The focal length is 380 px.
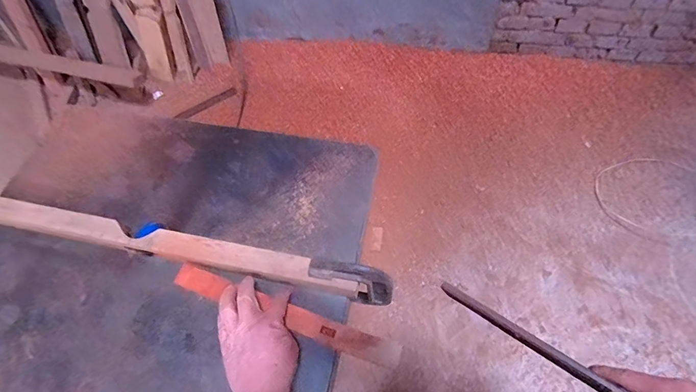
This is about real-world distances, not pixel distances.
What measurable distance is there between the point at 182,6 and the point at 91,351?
1443 millimetres

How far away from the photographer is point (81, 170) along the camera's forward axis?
2.188 ft

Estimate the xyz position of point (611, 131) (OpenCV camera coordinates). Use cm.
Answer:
(104.9, -25.7, 151.2)

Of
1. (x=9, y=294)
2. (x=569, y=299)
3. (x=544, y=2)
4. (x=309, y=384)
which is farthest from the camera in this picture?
(x=544, y=2)

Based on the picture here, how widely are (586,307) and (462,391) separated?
50.4 centimetres

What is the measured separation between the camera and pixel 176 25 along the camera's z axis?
1.587 m

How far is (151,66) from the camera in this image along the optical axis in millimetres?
1700

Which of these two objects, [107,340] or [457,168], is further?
[457,168]

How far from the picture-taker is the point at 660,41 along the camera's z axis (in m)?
1.499

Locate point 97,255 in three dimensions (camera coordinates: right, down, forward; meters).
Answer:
(-0.389, 0.093, 0.589)

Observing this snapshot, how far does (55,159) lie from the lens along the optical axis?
2.249ft

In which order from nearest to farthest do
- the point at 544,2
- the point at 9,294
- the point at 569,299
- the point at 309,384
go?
the point at 309,384 → the point at 9,294 → the point at 569,299 → the point at 544,2

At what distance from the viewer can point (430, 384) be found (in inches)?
46.30

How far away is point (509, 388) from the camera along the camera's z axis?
1.174 m

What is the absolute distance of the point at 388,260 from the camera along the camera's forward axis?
1.344 m

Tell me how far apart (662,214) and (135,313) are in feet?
5.420

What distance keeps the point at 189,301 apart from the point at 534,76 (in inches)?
64.09

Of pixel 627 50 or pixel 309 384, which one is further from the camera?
pixel 627 50

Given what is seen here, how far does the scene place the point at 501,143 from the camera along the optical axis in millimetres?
1527

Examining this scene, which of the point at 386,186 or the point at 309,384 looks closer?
the point at 309,384

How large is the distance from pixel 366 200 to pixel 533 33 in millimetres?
1345

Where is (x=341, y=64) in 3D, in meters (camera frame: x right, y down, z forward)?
(-0.031, -0.597, 1.715)

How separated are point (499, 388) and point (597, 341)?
37.8cm
